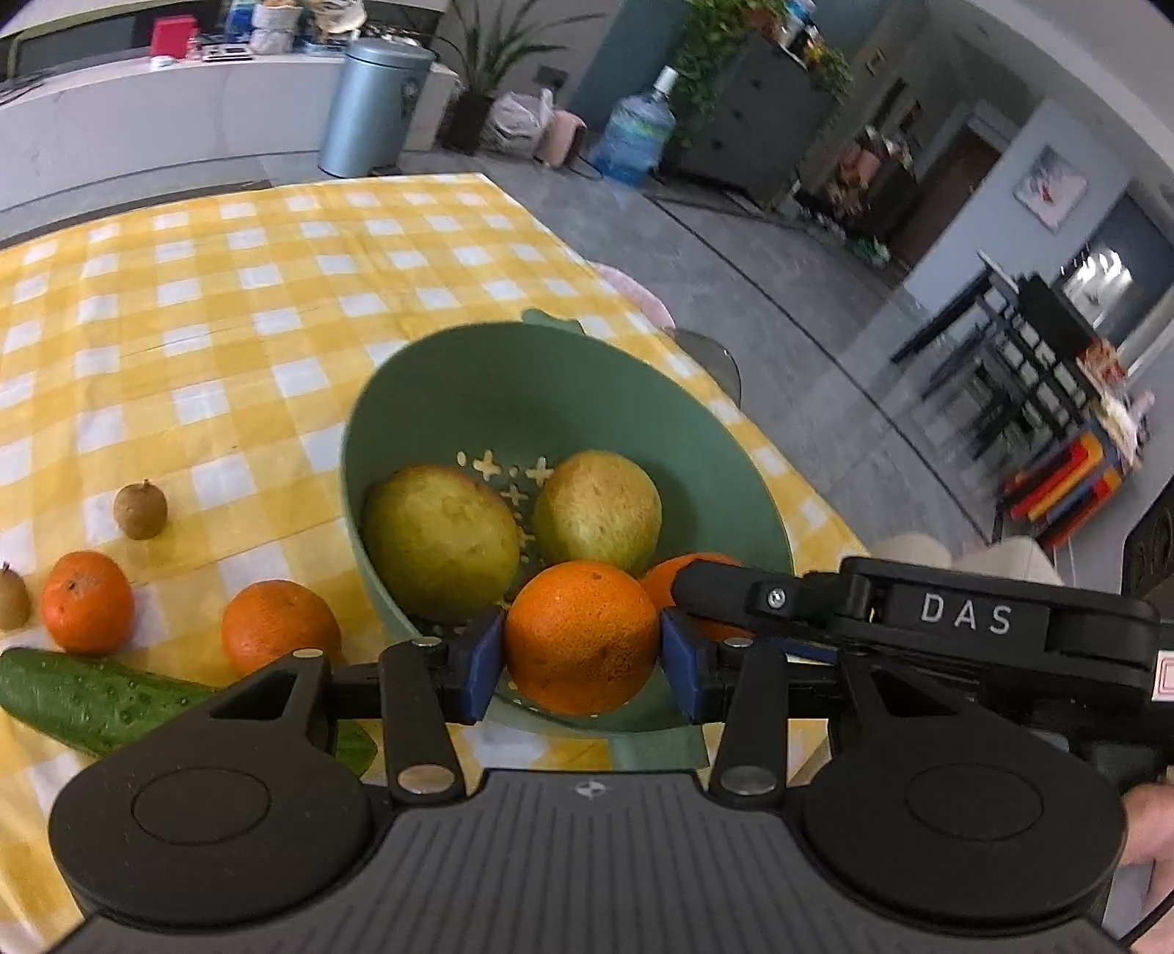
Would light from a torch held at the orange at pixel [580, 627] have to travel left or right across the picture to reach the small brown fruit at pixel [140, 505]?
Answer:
left
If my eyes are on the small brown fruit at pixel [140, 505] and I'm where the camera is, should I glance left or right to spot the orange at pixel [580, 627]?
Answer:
right
